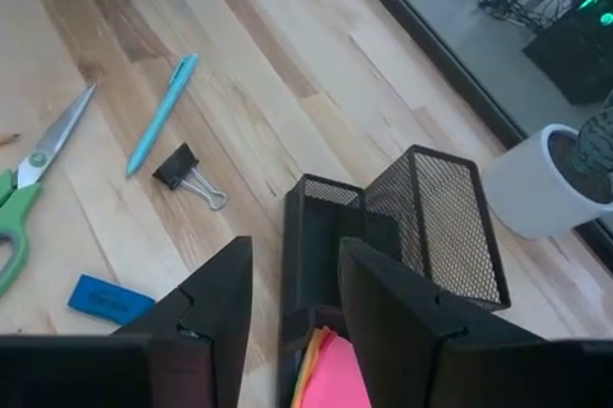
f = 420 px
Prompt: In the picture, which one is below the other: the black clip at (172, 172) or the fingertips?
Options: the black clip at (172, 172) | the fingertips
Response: the fingertips

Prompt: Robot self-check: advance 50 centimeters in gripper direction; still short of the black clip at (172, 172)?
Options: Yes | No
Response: No

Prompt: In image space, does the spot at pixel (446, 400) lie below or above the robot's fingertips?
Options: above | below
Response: below

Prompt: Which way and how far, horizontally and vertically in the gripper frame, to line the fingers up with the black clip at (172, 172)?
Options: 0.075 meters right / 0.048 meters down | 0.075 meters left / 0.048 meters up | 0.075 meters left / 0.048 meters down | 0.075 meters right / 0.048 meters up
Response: 0.075 meters left / 0.048 meters down

